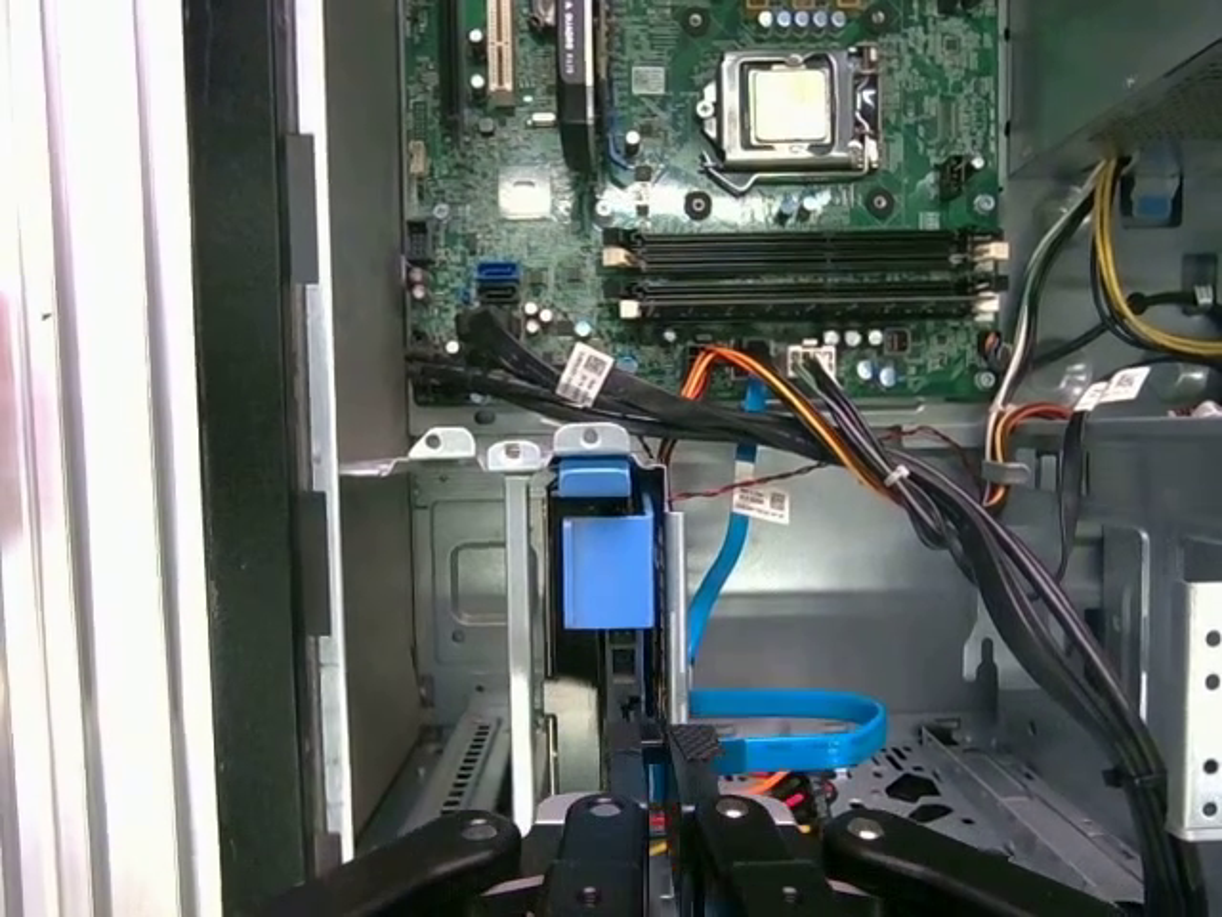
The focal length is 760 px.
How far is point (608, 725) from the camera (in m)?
0.18
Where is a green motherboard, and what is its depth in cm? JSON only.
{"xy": [766, 176], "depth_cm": 31.0}
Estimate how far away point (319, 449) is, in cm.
16.4
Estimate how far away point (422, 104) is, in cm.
30.9
